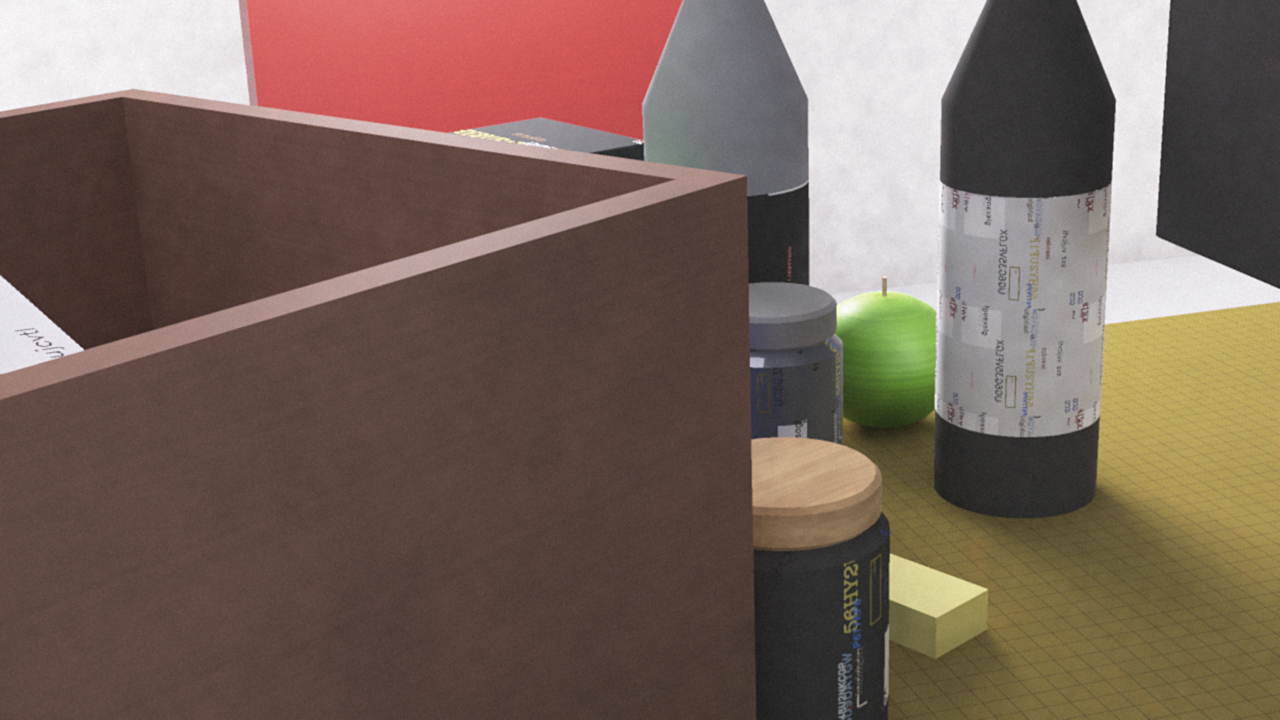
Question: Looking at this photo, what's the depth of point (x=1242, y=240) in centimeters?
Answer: 68.2

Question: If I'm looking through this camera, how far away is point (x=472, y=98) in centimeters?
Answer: 201.7

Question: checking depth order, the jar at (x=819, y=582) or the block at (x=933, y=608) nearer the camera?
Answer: jar

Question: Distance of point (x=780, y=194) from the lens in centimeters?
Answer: 75.8

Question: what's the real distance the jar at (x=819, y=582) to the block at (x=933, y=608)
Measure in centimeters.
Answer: 13.2

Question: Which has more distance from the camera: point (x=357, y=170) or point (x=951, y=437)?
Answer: point (x=951, y=437)

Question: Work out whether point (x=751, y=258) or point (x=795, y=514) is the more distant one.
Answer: point (x=751, y=258)

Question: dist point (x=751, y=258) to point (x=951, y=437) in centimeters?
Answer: 12.7

